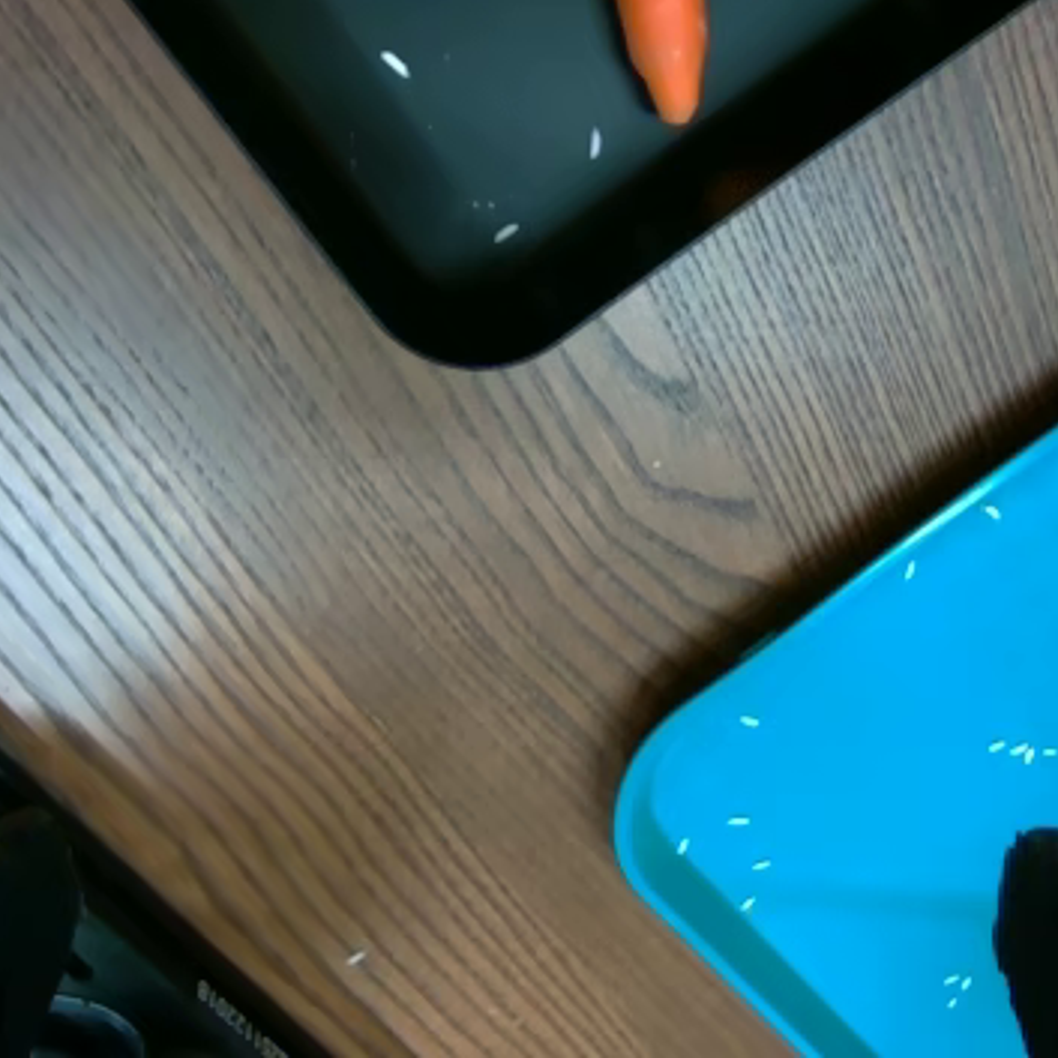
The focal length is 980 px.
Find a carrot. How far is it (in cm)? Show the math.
Position in the image: (678, 49)
Opposite edges: (630, 52), (705, 52)
Apparent size = 705 - 630 = 75 px
Physical size ≈ 1.5 cm
Distance from the camera = focal length × physical size / apparent size = 980 × 1.5 / 75 = 19.6 cm
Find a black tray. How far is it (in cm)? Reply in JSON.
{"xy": [412, 160], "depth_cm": 20.9}
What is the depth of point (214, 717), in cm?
26.1
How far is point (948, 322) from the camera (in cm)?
24.5
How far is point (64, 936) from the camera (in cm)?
9.7
